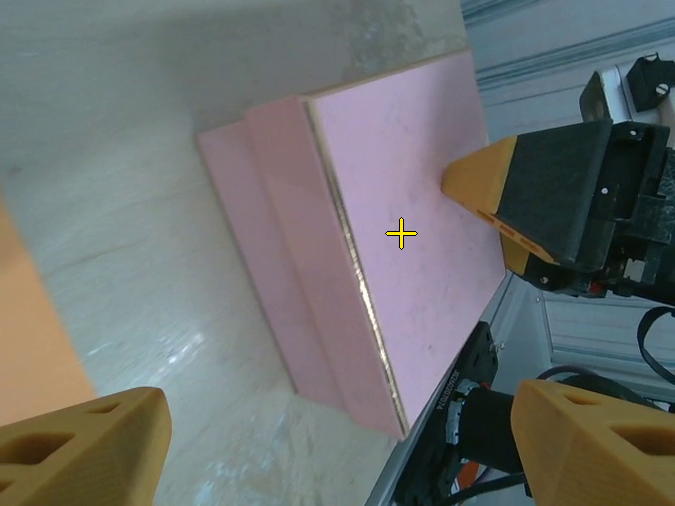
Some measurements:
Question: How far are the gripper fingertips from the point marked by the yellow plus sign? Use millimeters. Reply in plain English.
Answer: About 94 mm from the point marked by the yellow plus sign.

